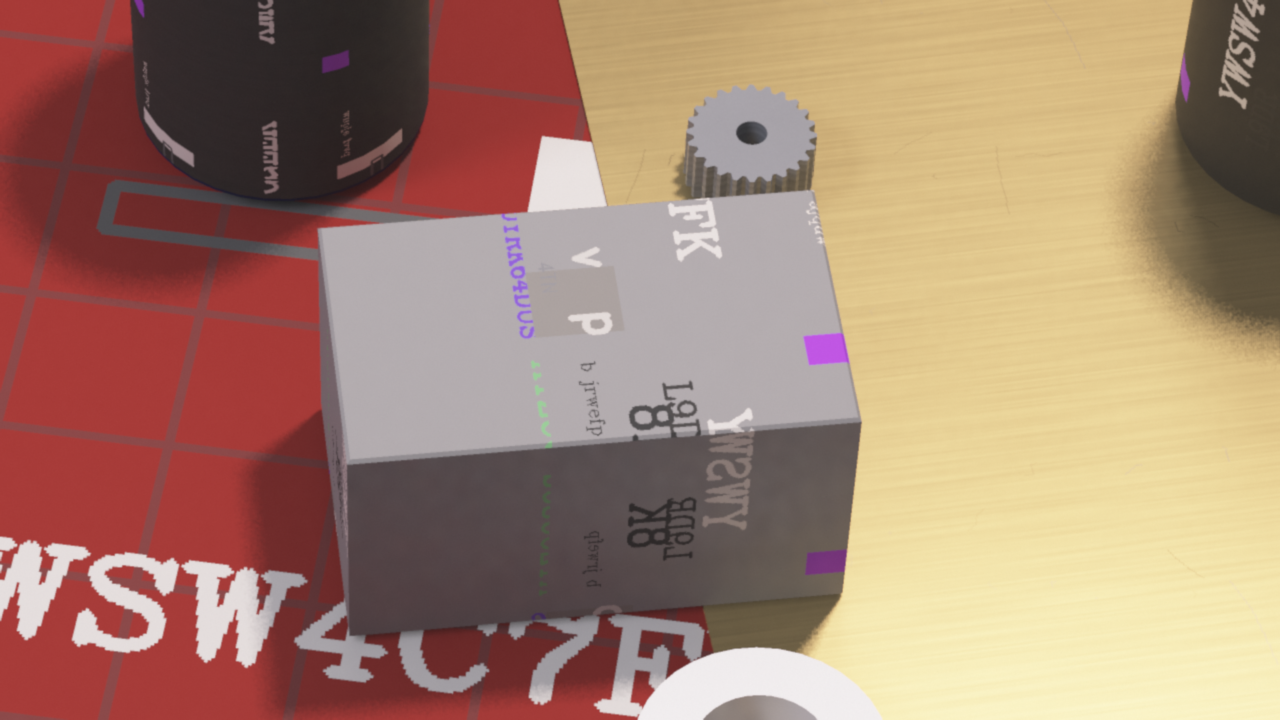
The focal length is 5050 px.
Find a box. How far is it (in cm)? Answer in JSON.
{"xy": [585, 411], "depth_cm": 113.5}
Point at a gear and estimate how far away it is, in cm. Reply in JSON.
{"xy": [749, 145], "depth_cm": 125.6}
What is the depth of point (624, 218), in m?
1.17
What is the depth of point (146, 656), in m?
1.17
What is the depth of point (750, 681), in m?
1.15
